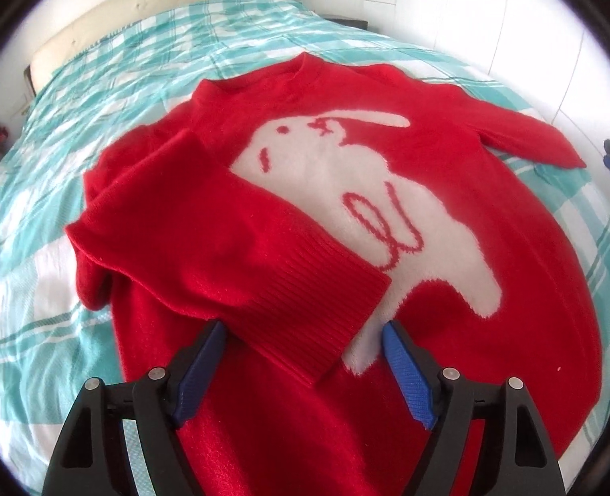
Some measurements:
<question>Where in the image do you see a white rabbit motif, and how far from the camera (in inches)?</question>
<answer>(345,200), 5.9 inches</answer>
<question>Where in the image can you see a red knit sweater?</question>
<answer>(485,319)</answer>
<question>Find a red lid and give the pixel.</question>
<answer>I'd need a view that shows the red lid, and this one doesn't.</answer>
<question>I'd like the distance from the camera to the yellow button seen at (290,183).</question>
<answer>The camera can't see the yellow button from here.</answer>
